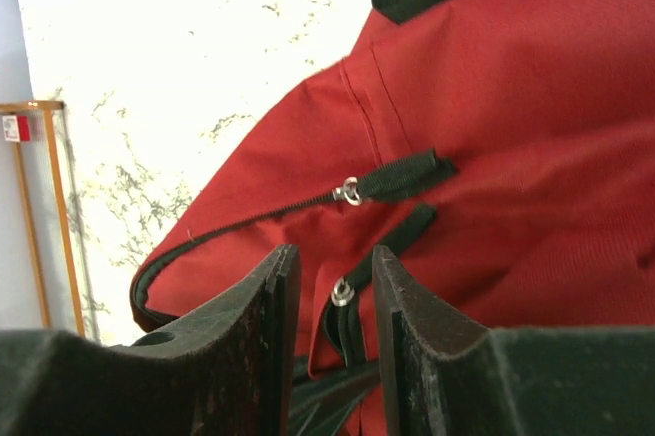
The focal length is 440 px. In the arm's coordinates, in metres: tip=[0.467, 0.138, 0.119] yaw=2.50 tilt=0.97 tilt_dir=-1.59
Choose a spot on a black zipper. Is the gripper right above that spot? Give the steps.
Black zipper: pixel (414, 173)
Going straight down, the gripper lands at: (415, 229)
Offset right in the picture ≈ -0.003 m
Offset up in the picture ≈ 0.024 m
Picture right, in the arm's axes = (cos(yaw), sin(yaw)) = (cos(2.50), sin(2.50)) = (-0.801, 0.598)
Picture up, in the arm's axes = (-sin(yaw), cos(yaw)) = (-0.598, -0.801)
Move = offset right × picture right + offset up × picture up = -0.003 × (-0.801, 0.598) + 0.024 × (-0.598, -0.801) = (-0.012, -0.021) m
Goal = tip + move = (0.467, 0.138) + (-0.012, -0.021) = (0.455, 0.117) m
Distance to move = √((-0.012)² + (-0.021)²) = 0.024 m
Lined up (within 0.02 m)? 0.024 ≥ 0.02, so no
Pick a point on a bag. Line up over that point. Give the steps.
Bag: pixel (529, 140)
Going straight down, the gripper lands at: (415, 229)
Offset right in the picture ≈ 0.043 m
Offset up in the picture ≈ 0.039 m
Picture right, in the arm's axes = (cos(yaw), sin(yaw)) = (cos(2.50), sin(2.50)) = (-0.801, 0.598)
Picture up, in the arm's axes = (-sin(yaw), cos(yaw)) = (-0.598, -0.801)
Move = offset right × picture right + offset up × picture up = 0.043 × (-0.801, 0.598) + 0.039 × (-0.598, -0.801) = (-0.058, -0.006) m
Goal = tip + move = (0.467, 0.138) + (-0.058, -0.006) = (0.409, 0.132) m
Distance to move = √((-0.058)² + (-0.006)²) = 0.058 m
Lined up to begin with (within 0.02 m)? 0.058 ≥ 0.02, so no
